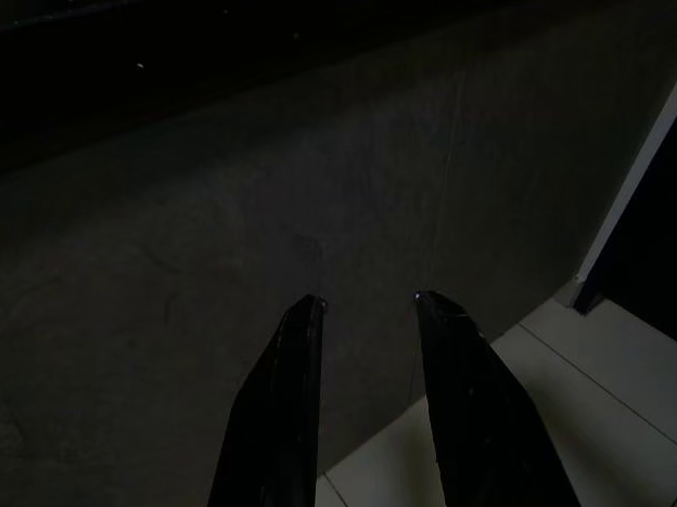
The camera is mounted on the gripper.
dist the spot at pixel (552,89) to the spot at pixel (139,120) (mm)	437
distance from the spot at pixel (354,217) to the spot at pixel (346,211) (mm)	13
viewer distance to the spot at pixel (552,89) (mm)	481
straight-line distance the spot at pixel (311,139) to the spot at pixel (477,94) (mm)	187
front-most of the spot at pixel (139,120), the spot at pixel (346,211)	spot at pixel (139,120)
